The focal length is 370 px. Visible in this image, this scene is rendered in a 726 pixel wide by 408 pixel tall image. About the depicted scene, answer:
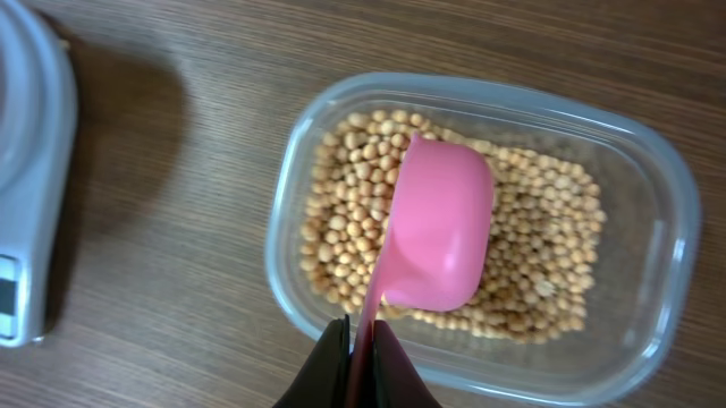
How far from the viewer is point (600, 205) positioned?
0.172 m

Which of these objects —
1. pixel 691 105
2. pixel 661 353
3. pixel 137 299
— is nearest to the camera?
pixel 661 353

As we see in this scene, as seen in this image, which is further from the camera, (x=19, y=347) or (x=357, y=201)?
(x=19, y=347)

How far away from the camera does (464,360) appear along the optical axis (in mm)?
152

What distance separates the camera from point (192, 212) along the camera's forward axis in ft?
0.764

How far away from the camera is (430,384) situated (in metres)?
0.215

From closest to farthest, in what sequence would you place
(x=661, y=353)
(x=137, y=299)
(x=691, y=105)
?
1. (x=661, y=353)
2. (x=691, y=105)
3. (x=137, y=299)

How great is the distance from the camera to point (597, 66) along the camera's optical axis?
0.206m

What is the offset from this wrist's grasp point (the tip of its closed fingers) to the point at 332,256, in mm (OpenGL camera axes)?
(-11, 11, -67)

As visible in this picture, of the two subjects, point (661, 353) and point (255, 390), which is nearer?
point (661, 353)

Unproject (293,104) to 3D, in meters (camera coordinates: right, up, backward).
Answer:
(-0.040, 0.061, -0.226)

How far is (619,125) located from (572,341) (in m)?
0.094

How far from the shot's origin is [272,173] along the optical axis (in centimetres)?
22.7

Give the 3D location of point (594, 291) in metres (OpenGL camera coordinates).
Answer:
(0.108, -0.041, -0.167)

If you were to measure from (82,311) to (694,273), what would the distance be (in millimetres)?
372

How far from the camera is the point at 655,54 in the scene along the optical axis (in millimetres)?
202

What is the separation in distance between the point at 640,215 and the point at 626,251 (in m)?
0.016

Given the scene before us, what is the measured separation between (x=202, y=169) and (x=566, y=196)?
207 mm

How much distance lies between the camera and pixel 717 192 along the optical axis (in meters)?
0.199

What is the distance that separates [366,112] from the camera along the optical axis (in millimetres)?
158

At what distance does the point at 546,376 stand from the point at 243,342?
170mm

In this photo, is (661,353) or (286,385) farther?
(286,385)

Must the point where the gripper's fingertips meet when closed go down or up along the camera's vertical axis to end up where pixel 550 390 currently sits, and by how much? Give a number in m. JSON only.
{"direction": "down", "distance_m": 0.038}

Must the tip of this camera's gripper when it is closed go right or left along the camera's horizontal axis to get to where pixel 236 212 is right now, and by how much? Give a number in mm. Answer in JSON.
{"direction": "left", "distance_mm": 76}

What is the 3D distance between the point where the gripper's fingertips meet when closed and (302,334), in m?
0.142

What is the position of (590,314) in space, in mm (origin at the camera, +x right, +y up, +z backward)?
(104, -50, -164)

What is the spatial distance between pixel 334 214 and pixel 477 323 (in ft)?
0.280
